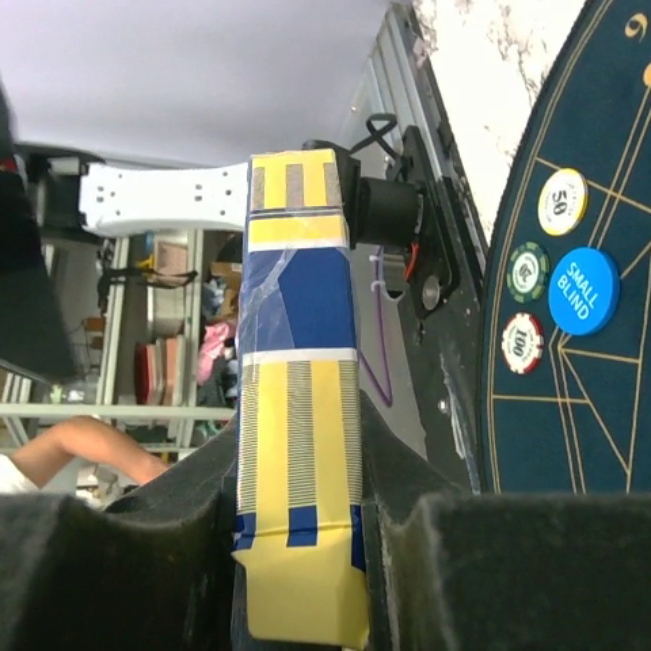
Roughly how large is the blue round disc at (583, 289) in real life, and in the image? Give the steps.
Real size ≈ 5.1 cm
Edges: (583, 247), (583, 335)
Size in pixels = 335 - 247 = 88 px
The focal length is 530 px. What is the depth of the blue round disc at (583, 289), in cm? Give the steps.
Distance = focal length × real size / size in pixels = 530 × 5.1 / 88 = 30.7 cm
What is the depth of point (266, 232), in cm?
10.8
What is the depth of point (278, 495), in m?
0.08
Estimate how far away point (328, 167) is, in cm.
12.2
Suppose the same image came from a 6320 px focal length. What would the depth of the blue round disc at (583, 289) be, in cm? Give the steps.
Distance = focal length × real size / size in pixels = 6320 × 5.1 / 88 = 366.3 cm
